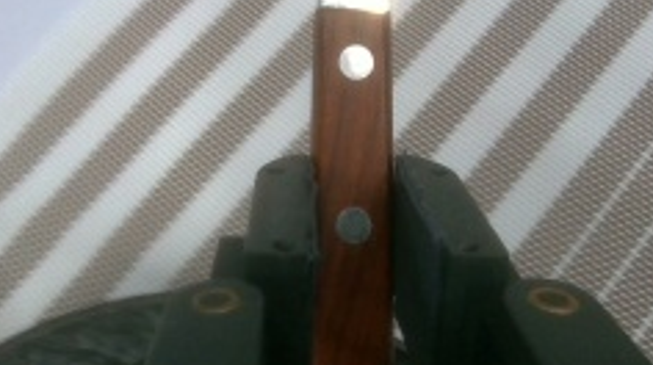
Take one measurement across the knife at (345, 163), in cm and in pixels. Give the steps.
Real size ≈ 1.1 cm
Edge pixels: (316, 163), (391, 163)
Size in pixels = 391 − 316 = 75 px
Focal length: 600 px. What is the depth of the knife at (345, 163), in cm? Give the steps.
Distance from the camera = focal length × real size ÷ size in pixels = 600 × 1.1 ÷ 75 = 8.8 cm
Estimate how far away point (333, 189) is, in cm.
8.7
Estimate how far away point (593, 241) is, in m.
0.17
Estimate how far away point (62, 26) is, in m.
0.20
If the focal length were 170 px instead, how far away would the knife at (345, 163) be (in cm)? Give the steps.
Distance from the camera = focal length × real size ÷ size in pixels = 170 × 1.1 ÷ 75 = 2.5 cm
